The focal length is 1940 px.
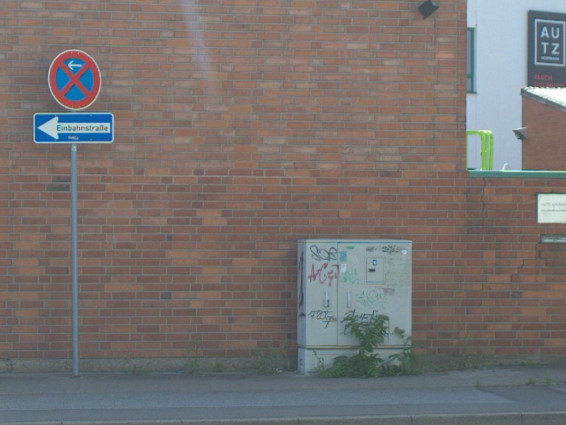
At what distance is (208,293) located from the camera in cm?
1990

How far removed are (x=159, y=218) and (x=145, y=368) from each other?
153 centimetres

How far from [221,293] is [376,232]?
1.74 meters

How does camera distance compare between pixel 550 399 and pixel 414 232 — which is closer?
pixel 550 399

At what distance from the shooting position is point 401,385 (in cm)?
1911

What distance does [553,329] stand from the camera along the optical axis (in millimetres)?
20668

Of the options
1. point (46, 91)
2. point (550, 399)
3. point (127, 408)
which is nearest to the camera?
point (127, 408)

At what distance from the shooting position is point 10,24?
63.7ft

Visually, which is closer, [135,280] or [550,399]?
[550,399]

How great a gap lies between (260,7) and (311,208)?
212 cm

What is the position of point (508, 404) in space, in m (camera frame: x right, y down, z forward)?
(2.05, 1.73, 17.71)

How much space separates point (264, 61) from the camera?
20.0 metres

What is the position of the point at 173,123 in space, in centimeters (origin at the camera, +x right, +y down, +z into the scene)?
(-111, -89, 1964)

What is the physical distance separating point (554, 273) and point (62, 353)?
17.4 feet

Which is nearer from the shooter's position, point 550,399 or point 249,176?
point 550,399

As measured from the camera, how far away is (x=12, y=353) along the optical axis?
1943cm

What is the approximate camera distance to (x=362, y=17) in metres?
20.2

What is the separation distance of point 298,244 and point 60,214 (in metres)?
2.49

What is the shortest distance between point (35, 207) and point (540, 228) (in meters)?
5.34

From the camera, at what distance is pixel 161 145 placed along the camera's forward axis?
19716 mm

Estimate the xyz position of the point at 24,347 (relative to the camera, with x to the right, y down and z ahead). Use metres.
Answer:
(-2.61, 1.35, 19.48)

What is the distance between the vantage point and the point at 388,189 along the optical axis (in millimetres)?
20294

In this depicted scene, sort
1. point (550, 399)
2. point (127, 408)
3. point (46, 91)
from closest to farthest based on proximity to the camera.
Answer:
point (127, 408)
point (550, 399)
point (46, 91)
